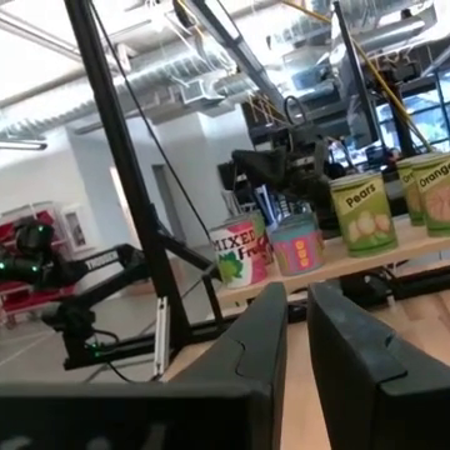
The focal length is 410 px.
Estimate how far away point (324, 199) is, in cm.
68.0
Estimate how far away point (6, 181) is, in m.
5.152
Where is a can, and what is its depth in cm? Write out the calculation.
Pixel: (360, 201)
Opposite edges: (353, 175), (374, 253)
Size in the image = sqrt((374 - 353)**2 + (253 - 175)**2) = 81 px
Physical size ~ 10.3 cm
Depth = focal length * physical size / size in the image = 410 * 10.3 / 81 = 52.1 cm
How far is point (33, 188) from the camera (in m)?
5.214
